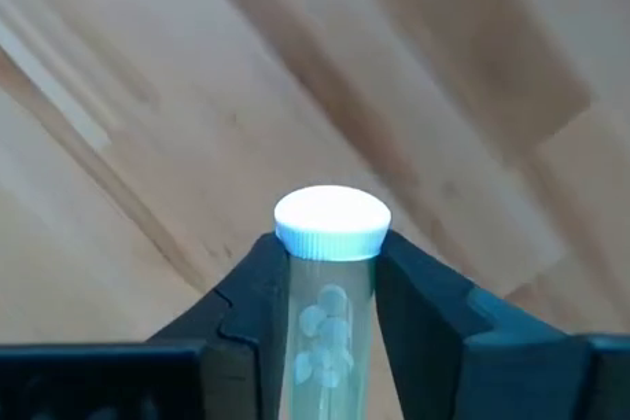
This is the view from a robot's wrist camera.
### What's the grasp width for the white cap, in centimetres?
Close to 2.5 cm.

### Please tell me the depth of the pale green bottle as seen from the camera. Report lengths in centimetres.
About 10.0 cm.

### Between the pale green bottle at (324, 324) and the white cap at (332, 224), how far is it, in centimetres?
2.4 cm or so.

